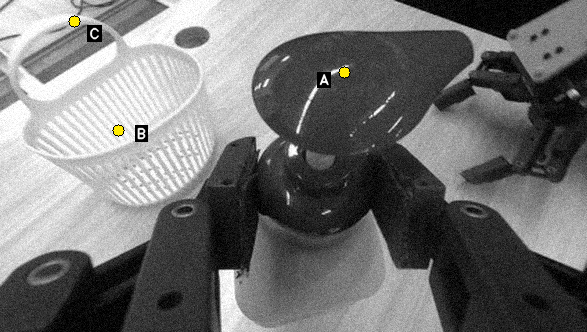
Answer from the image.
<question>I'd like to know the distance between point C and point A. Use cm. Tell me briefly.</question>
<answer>roughly 25.1cm</answer>
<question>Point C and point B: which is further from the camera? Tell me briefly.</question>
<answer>The farther one is point B.</answer>
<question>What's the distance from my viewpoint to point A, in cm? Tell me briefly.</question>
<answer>It's 6.2cm away.</answer>
